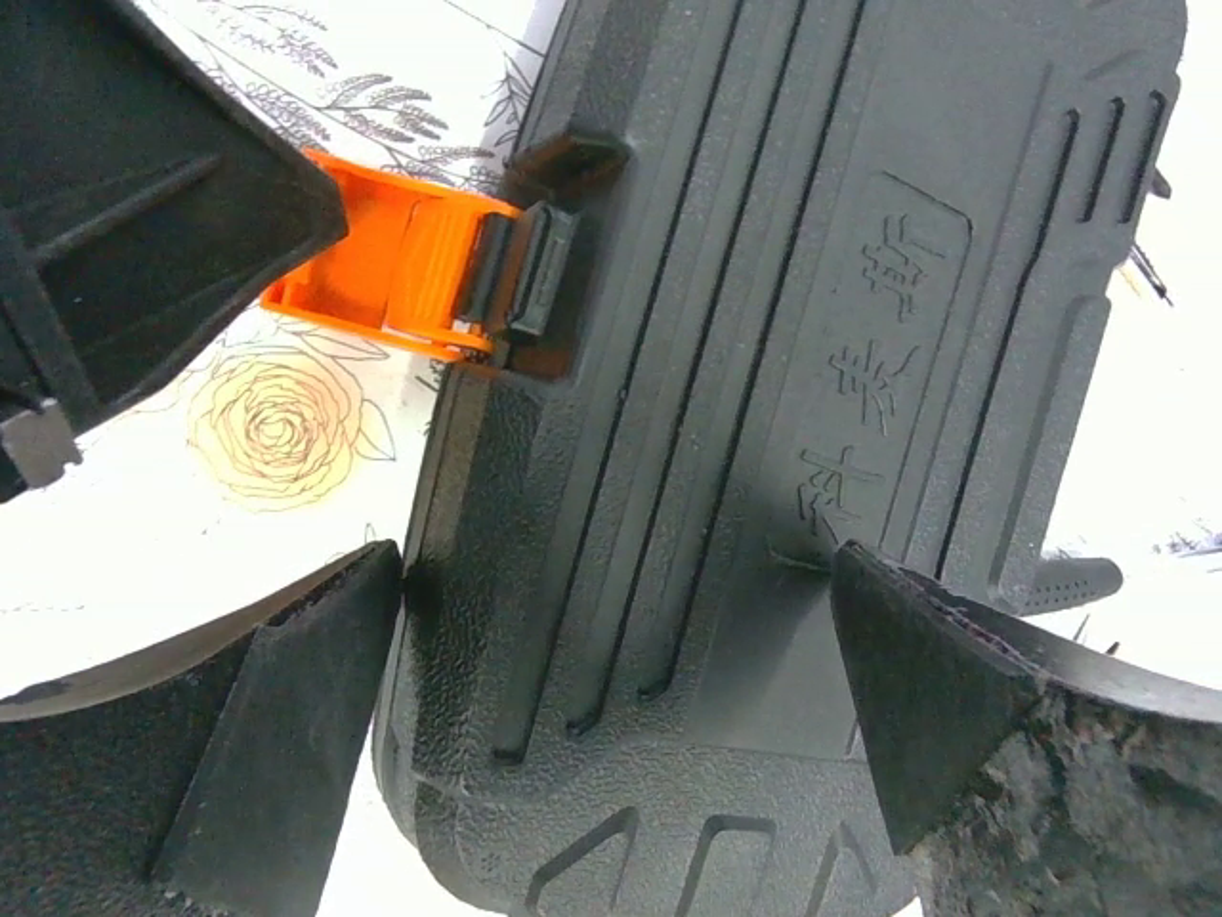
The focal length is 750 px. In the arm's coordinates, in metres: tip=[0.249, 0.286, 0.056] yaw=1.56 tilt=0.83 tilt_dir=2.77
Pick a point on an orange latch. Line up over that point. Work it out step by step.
Orange latch: at (384, 285)
Where the gripper would land: (614, 560)
Gap right in the picture: about -0.040 m
Gap up in the picture: about 0.057 m
Picture right, in the arm's axes = (cos(yaw), sin(yaw)) = (cos(1.56), sin(1.56)) = (0.011, 1.000)
Picture up, in the arm's axes = (-sin(yaw), cos(yaw)) = (-1.000, 0.011)
Move = gap right * picture right + gap up * picture up = -0.040 * (0.011, 1.000) + 0.057 * (-1.000, 0.011) = (-0.057, -0.039) m
Goal = tip + move = (0.249, 0.286) + (-0.057, -0.039) = (0.192, 0.247) m
Length of the move = sqrt((-0.057)^2 + (-0.039)^2) = 0.069 m
Lined up before the move (within 0.02 m)? 0.069 >= 0.02, so no
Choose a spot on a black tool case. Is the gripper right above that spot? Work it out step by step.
Black tool case: at (860, 211)
Where the gripper would land: (614, 560)
Gap right in the picture: about 0.046 m
Gap up in the picture: about 0.068 m
Picture right, in the arm's axes = (cos(yaw), sin(yaw)) = (cos(1.56), sin(1.56)) = (0.011, 1.000)
Picture up, in the arm's axes = (-sin(yaw), cos(yaw)) = (-1.000, 0.011)
Move = gap right * picture right + gap up * picture up = 0.046 * (0.011, 1.000) + 0.068 * (-1.000, 0.011) = (-0.067, 0.047) m
Goal = tip + move = (0.249, 0.286) + (-0.067, 0.047) = (0.182, 0.333) m
Length of the move = sqrt((-0.067)^2 + 0.047^2) = 0.082 m
Lined up (within 0.02 m)? 0.082 >= 0.02, so no
